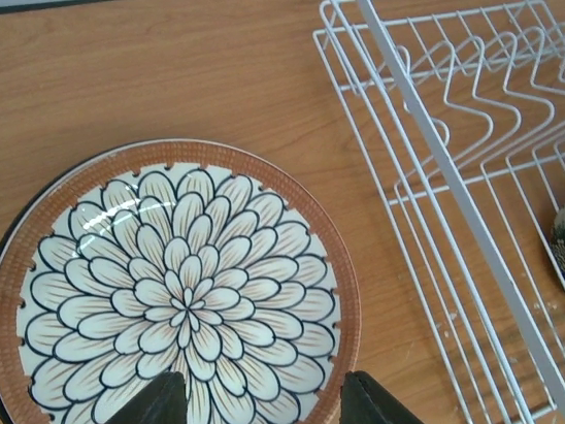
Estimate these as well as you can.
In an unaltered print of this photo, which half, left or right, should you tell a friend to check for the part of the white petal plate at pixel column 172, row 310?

left

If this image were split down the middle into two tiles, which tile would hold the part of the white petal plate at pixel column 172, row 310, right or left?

left

